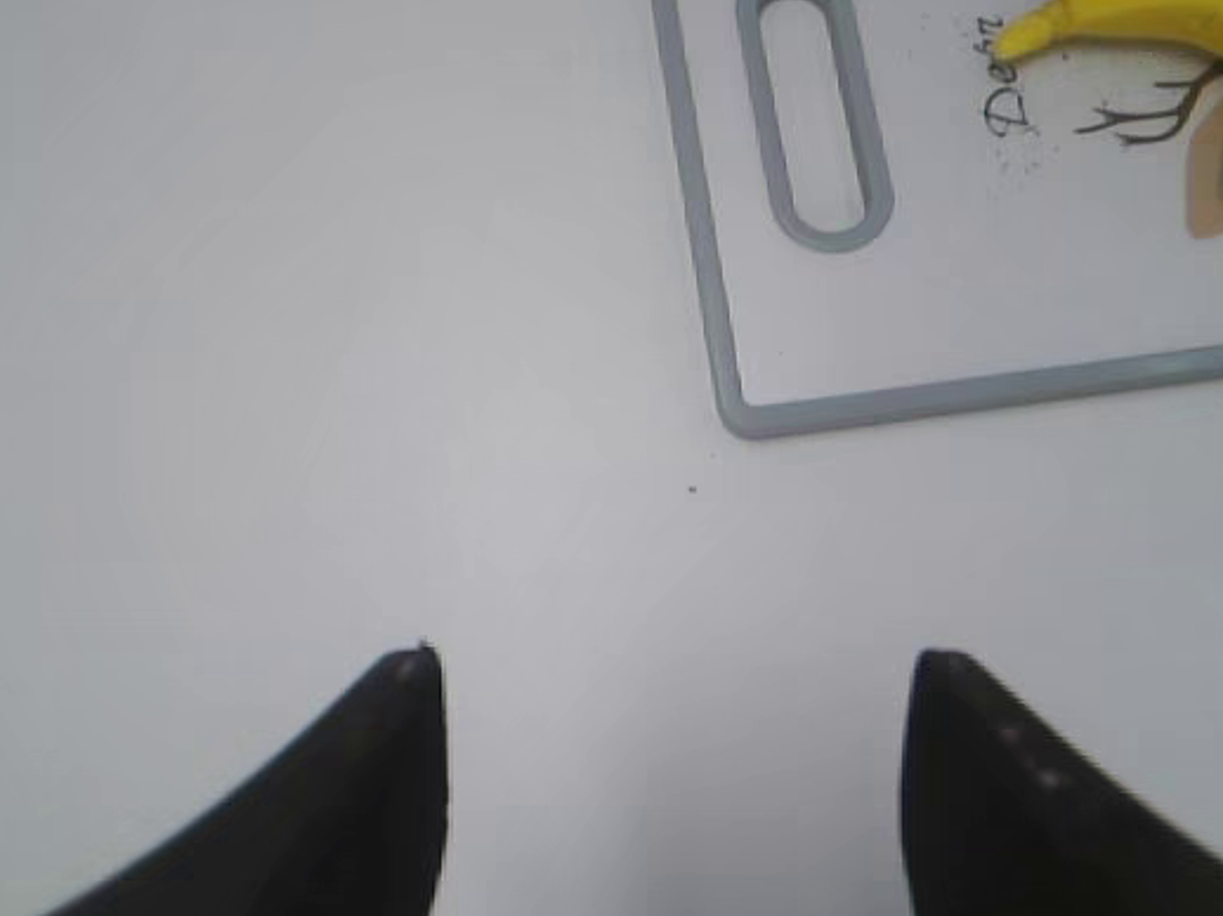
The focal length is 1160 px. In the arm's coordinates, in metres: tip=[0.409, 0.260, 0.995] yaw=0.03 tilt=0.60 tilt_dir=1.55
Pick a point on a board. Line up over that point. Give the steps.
Board: at (980, 395)
Spot straight below the gripper: (634, 724)
Offset right in the picture ≈ 0.106 m
Offset up in the picture ≈ 0.100 m
Picture right, in the arm's axes = (cos(yaw), sin(yaw)) = (cos(0.03), sin(0.03)) = (1.000, 0.030)
Picture up, in the arm's axes = (-sin(yaw), cos(yaw)) = (-0.030, 1.000)
Move = offset right · picture right + offset up · picture up = 0.106 · (1.000, 0.030) + 0.100 · (-0.030, 1.000) = (0.103, 0.103) m
Goal = tip + move = (0.409, 0.260) + (0.103, 0.103) = (0.512, 0.363) m
Distance to move = √(0.103² + 0.103²) = 0.146 m
Lined up to begin with (within 0.02 m)? 0.146 ≥ 0.02, so no
